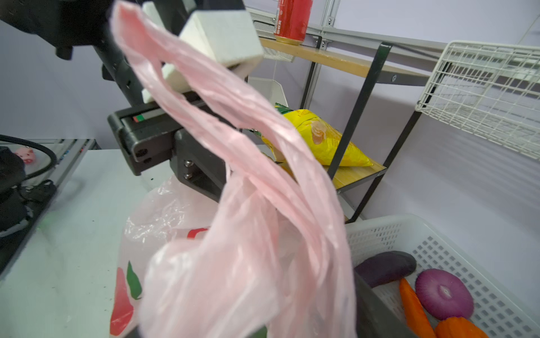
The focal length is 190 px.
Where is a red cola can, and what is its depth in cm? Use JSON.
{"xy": [289, 29], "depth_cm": 36.3}
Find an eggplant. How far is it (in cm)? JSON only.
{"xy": [385, 268], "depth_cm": 36.1}
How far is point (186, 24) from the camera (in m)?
0.07
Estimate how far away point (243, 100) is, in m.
0.07
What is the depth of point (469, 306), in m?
0.30
